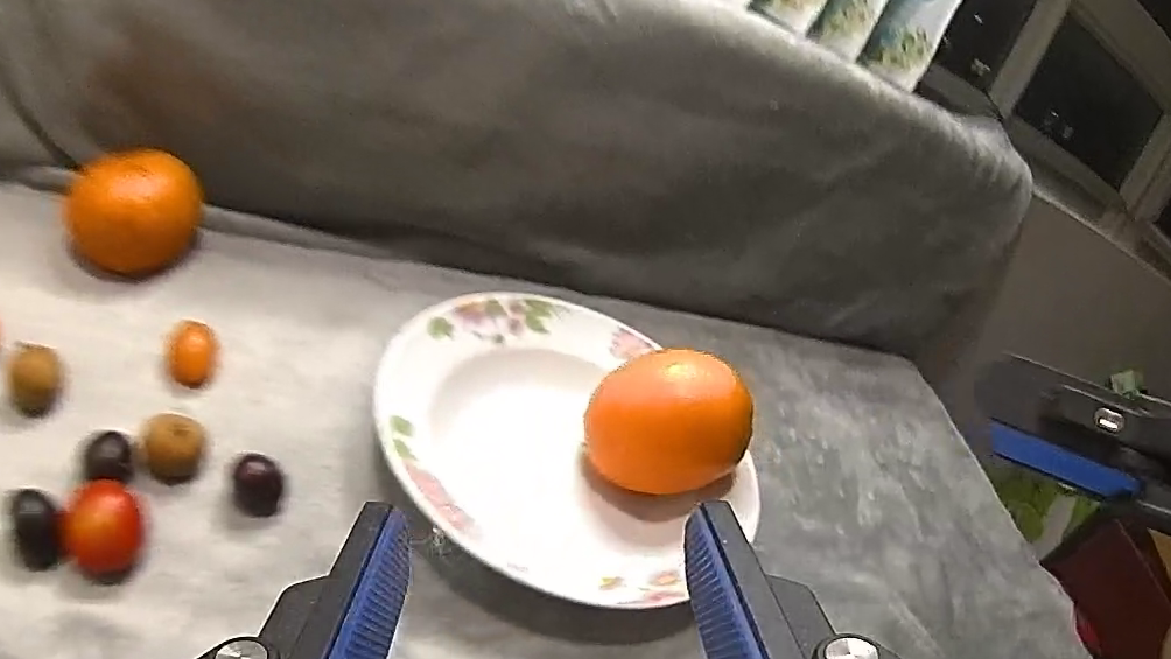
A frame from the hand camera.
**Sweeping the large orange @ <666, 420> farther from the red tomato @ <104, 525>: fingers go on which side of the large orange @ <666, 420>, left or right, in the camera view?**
Left

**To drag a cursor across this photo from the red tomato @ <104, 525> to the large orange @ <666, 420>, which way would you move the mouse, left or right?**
Right

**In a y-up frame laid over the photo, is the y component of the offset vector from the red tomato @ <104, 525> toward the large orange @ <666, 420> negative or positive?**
Positive

